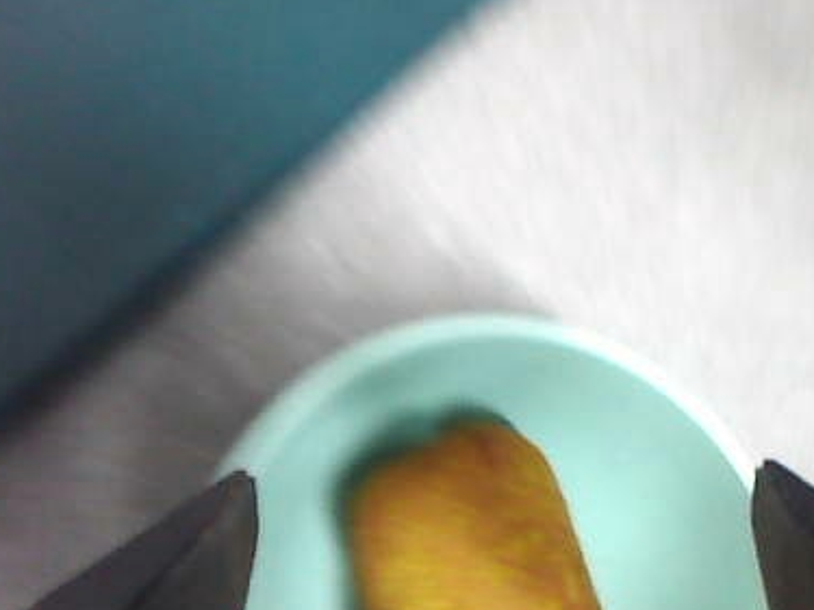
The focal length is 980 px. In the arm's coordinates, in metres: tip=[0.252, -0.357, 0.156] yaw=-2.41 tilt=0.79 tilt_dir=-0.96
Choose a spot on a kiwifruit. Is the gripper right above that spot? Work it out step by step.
Kiwifruit: pixel (476, 593)
Where the gripper would land: (464, 576)
Error right in the image ≈ 0.002 m
Error up in the image ≈ -0.003 m
Image right, in the arm's axes = (cos(yaw), sin(yaw)) = (cos(-2.41), sin(-2.41)) = (-0.744, -0.668)
Image up, in the arm's axes = (-sin(yaw), cos(yaw)) = (0.668, -0.744)
Move = error right × image right + error up × image up = 0.002 × (-0.744, -0.668) + (-0.003) × (0.668, -0.744) = (-0.003, 0.001) m
Target = tip + move = (0.252, -0.357) + (-0.003, 0.001) = (0.249, -0.356) m
Distance to move = √((-0.003)² + 0.001²) = 0.003 m
Lined up (within 0.02 m)? 0.003 < 0.02, so yes
